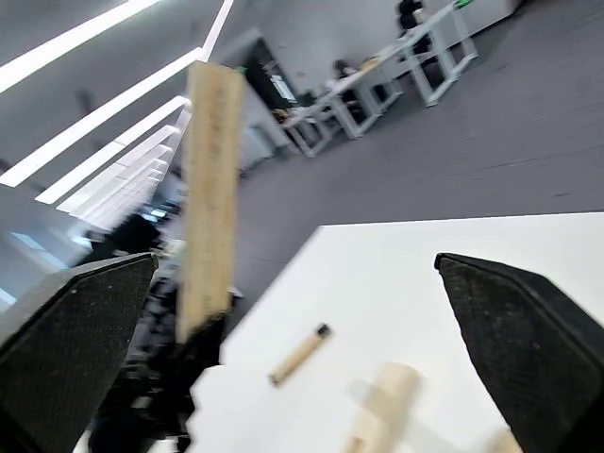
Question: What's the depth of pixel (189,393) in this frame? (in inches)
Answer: ~9.0 in

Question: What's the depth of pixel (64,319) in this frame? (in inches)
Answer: ~2.4 in

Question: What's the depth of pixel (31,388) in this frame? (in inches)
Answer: ~2.0 in

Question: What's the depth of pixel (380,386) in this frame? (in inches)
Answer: ~12.9 in

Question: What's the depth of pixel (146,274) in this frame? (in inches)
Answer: ~3.6 in

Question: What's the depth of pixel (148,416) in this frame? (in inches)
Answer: ~8.3 in

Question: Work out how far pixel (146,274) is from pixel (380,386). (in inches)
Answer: ~12.3 in

